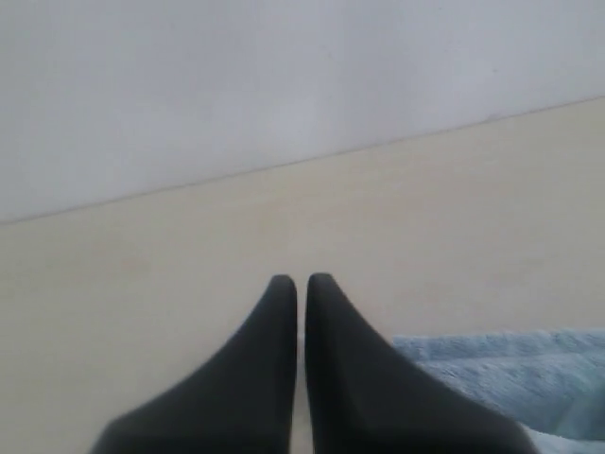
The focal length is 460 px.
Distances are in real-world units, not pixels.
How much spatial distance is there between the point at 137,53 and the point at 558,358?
0.401 metres

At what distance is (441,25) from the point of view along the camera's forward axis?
437 millimetres

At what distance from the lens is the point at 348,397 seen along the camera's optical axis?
0.206 ft

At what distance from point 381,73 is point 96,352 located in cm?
36.0

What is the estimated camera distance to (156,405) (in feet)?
0.199

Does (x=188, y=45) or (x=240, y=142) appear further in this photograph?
(x=240, y=142)

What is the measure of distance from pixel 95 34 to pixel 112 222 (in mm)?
194

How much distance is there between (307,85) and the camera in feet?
1.493

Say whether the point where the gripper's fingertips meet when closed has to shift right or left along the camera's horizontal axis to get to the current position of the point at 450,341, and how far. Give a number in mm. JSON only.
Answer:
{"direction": "right", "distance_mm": 109}

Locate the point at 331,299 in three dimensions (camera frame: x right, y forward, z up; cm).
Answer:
(0.7, 10.0, -2.0)

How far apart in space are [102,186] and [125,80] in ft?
0.447

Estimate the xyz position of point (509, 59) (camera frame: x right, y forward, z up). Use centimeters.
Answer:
(21.3, 48.1, 15.0)

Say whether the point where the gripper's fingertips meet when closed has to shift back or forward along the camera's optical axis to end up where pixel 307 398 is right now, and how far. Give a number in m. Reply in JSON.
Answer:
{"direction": "forward", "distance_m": 0.212}

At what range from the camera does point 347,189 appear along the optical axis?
48.1 centimetres

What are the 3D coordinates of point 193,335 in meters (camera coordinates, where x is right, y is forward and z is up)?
(-0.088, 0.382, -0.106)

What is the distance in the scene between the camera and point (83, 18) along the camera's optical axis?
36.1cm

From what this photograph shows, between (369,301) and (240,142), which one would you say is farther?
(240,142)

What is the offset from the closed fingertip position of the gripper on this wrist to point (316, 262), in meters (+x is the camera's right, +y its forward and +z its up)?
(0.012, 0.300, -0.019)

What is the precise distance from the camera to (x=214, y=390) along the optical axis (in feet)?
0.213

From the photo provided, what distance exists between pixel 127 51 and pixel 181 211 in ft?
0.546

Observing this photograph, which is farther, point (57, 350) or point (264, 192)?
point (264, 192)

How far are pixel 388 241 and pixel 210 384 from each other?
37.1 cm

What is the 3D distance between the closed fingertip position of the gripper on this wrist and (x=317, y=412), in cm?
2.7

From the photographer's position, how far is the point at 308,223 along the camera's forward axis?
45.3 centimetres

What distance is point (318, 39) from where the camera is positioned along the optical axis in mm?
421
